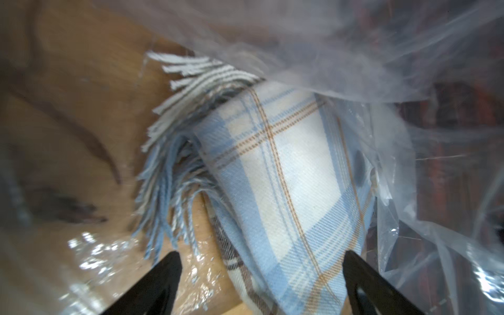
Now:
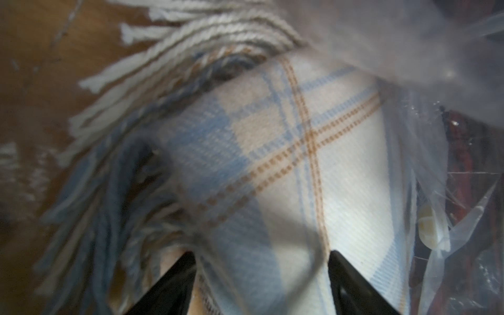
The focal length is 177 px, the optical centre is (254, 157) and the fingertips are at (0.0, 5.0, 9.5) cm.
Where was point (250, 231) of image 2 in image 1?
[236, 172]
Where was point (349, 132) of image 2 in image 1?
[294, 125]
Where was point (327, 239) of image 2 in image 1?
[287, 189]
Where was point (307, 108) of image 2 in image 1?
[265, 113]
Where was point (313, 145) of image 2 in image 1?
[270, 133]
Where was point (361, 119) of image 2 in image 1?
[301, 118]
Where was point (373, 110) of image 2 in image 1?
[311, 112]
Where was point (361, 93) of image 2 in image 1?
[301, 103]
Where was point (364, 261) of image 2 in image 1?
[316, 206]
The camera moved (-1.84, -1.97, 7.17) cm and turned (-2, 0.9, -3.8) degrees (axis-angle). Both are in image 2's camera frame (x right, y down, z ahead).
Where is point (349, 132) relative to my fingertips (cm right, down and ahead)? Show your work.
Same point in image 1: (294, 125)
Lens distortion: small
With the camera's turn undone = (294, 125) rotated by (2, -0.9, 3.8) degrees = (294, 121)
Parallax in x = 294 - 349 = -55 px
Pixels from centre = 294 - 254 = 40 px
Depth = (focal length · move right - pixels from centre · move ahead) / parallax = (177 · (-1.84) - 40 · 7.17) / (-55) = (-325.68 - 286.8) / (-55) = -612.48 / (-55) = 11.1 cm
Right of the camera = (x - centre x) · depth / focal length = (349 - 254) · 11.1 / 177 = 6.0 cm
Down from the camera = (y - centre y) · depth / focal length = (132 - 157) · 11.1 / 177 = -1.6 cm
From the fingertips = (right, down, depth) - fingertips = (6.0, -1.6, 11.1) - (0.0, 5.0, 9.5) = (6.0, -6.6, 1.6) cm
Would closing now pinch that exact spot? no
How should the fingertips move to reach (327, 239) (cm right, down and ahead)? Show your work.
Same point in image 1: (287, 189)
Lens distortion: small
With the camera's turn undone = (287, 189) rotated by (2, -0.9, 3.8) degrees = (282, 185)
Parallax in y = 185 - 239 = -54 px
Pixels from centre = 185 - 157 = 28 px
Depth = (focal length · move down - pixels from centre · move ahead) / parallax = (177 · (-1.97) - 28 · 7.17) / (-54) = (-348.69 - 200.76) / (-54) = -549.45 / (-54) = 10.2 cm
Right of the camera ≈ 4.2 cm
Down from the camera ≈ 4.5 cm
From the fingertips = (right, down, depth) - fingertips = (4.2, 4.5, 10.2) - (0.0, 5.0, 9.5) = (4.2, -0.5, 0.7) cm
Would closing now pinch that exact spot? maybe
